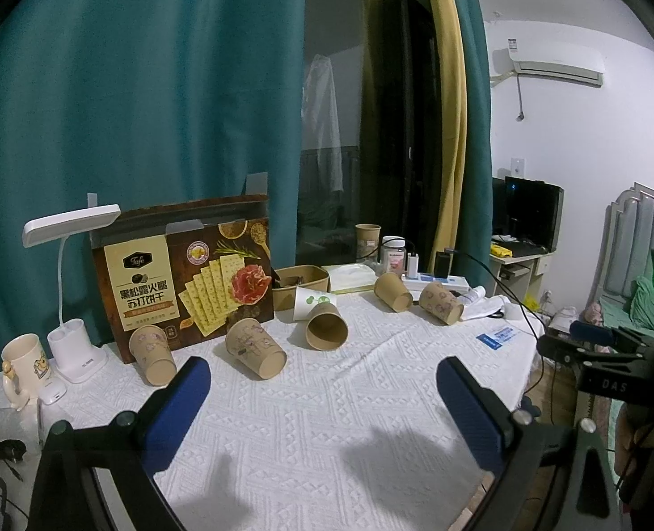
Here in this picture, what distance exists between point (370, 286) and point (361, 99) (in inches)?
41.10

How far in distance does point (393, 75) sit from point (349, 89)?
23.5cm

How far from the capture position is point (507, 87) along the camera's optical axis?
4.958 feet

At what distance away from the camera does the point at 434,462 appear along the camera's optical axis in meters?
0.240

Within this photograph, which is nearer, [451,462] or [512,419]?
[512,419]

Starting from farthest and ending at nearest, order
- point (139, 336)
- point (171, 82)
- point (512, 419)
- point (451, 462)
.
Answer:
point (171, 82), point (139, 336), point (451, 462), point (512, 419)

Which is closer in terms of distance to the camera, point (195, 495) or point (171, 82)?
point (195, 495)

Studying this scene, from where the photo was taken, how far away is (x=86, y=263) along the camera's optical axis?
0.385 meters

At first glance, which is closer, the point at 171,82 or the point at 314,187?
the point at 171,82

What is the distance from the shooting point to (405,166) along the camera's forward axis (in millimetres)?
1179

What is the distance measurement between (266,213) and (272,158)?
0.141 metres

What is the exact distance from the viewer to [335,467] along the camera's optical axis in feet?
0.802

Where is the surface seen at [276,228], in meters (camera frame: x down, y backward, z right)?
(-0.087, -0.627, -0.118)

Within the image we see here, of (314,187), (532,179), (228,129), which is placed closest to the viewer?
(228,129)

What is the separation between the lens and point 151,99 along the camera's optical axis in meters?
0.373

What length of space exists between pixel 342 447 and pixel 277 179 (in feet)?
1.716

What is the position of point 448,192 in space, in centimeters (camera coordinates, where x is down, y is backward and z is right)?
(-30.6, -103.0, 50.0)

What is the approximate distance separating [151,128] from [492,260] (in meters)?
1.359

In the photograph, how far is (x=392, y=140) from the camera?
1.204 meters

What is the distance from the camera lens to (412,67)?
102.8 cm

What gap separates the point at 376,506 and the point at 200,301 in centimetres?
42.0

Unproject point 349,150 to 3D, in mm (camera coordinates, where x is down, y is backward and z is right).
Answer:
(-578, -1300, 114)

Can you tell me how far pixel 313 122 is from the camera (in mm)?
1171
